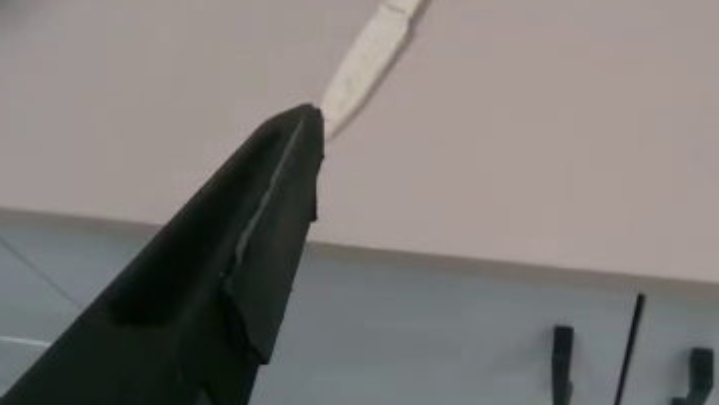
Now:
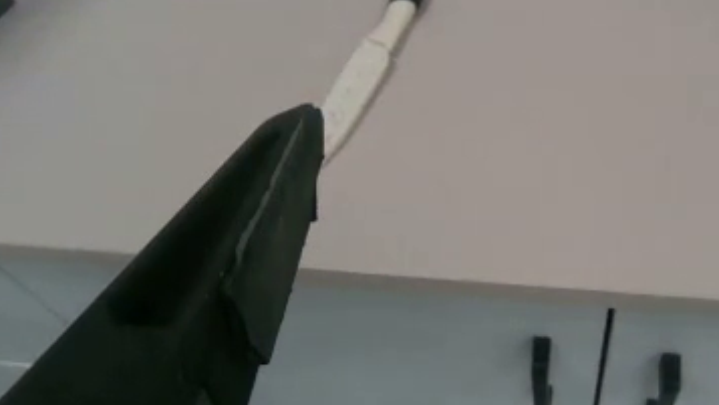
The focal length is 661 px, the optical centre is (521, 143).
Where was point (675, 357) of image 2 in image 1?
[707, 353]
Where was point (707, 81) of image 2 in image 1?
out of view
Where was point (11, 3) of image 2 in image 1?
out of view
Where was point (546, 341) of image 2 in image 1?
[569, 331]
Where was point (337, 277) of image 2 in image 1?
[351, 251]
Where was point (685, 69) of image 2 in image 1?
out of view
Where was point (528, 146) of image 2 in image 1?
[556, 118]
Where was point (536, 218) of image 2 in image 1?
[564, 195]
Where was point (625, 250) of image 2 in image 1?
[660, 232]
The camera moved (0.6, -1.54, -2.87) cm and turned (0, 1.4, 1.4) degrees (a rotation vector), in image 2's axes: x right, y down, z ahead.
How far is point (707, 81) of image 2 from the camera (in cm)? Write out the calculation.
In image 1: out of view, so can't triangulate
Estimated depth ≈ 43.1 cm
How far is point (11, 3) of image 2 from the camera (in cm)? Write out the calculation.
In image 1: out of view, so can't triangulate
Estimated depth ≈ 50.5 cm
